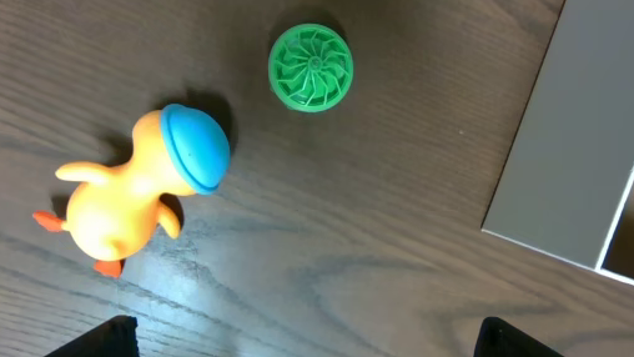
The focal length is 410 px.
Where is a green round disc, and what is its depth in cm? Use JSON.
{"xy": [311, 66], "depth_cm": 23.8}
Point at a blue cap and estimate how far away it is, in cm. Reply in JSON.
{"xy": [197, 149], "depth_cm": 21.6}
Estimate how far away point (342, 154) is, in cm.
27.6
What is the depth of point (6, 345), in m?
0.260
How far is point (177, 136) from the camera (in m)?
0.211
